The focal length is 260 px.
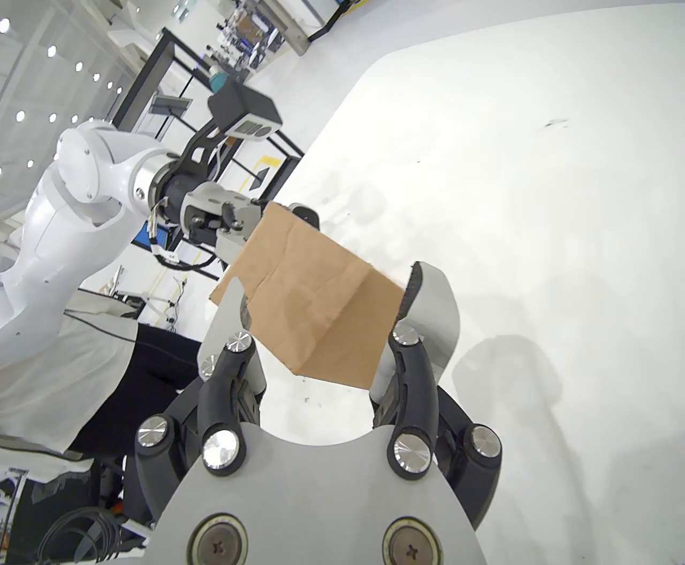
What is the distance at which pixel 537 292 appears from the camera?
150 mm

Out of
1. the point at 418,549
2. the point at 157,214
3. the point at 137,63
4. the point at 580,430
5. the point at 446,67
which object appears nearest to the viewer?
the point at 418,549

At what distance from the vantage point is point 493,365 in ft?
0.496

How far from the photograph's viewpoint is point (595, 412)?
111 millimetres

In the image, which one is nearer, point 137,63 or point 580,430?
point 580,430

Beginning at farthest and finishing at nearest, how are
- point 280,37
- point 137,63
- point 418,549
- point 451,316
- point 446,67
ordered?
point 137,63 > point 280,37 > point 446,67 > point 451,316 > point 418,549

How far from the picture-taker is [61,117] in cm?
354.6

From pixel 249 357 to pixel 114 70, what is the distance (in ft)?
20.200

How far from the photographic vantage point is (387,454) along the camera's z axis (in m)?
0.057

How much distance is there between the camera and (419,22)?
5.382 feet

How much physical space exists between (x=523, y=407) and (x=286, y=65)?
4700 millimetres

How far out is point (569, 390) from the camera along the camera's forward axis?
0.399 feet

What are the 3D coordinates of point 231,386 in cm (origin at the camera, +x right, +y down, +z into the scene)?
(-2.8, 3.3, 7.4)

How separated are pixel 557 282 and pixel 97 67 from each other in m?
6.141

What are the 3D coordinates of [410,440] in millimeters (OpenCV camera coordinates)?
(18, 38, 57)

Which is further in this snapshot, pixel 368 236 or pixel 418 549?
pixel 368 236

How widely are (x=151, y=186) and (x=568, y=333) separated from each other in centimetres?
33.7

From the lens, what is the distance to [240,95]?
0.650 feet

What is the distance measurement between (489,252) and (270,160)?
230.8 cm

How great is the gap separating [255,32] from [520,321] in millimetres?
5010

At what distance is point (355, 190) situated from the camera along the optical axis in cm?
33.0

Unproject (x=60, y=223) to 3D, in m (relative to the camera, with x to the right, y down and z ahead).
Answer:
(-0.288, -0.054, 0.265)

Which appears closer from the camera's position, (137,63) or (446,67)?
(446,67)
